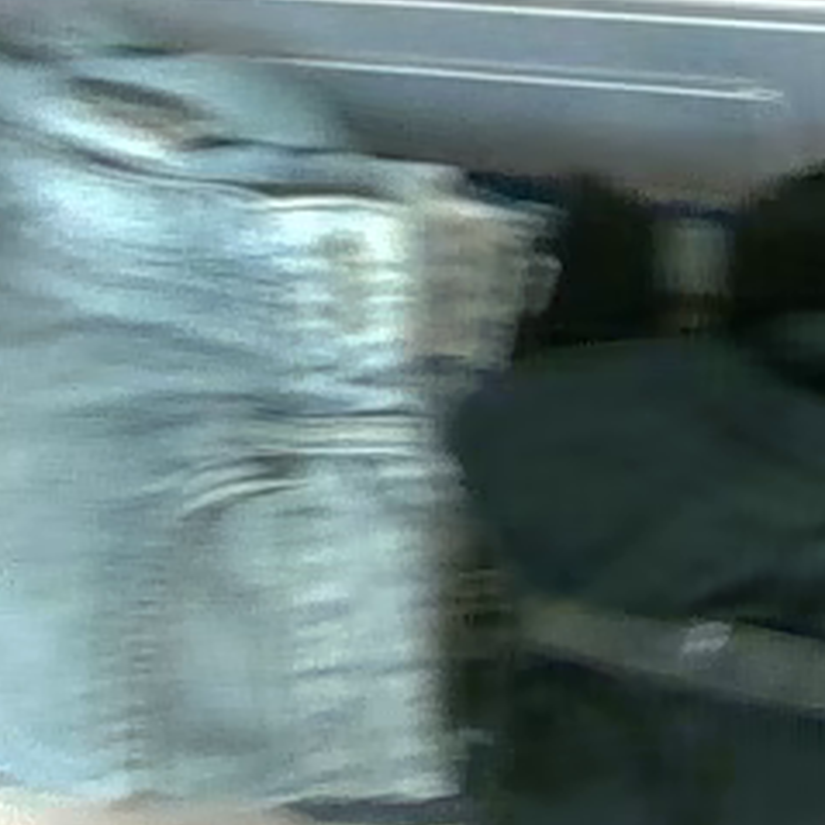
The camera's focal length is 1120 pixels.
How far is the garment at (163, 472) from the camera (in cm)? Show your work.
True size ≈ 22.4 cm
Edge pixels: (131, 793), (206, 59)
Size in the image = sqrt((206 - 131)^2 + (793 - 59)^2) = 738 px
Distance = focal length * true size / size in the image = 1120 * 22.4 / 738 = 34.0 cm
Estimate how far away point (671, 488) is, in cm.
26.9
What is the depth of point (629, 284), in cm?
31.6
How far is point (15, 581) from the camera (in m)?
0.345
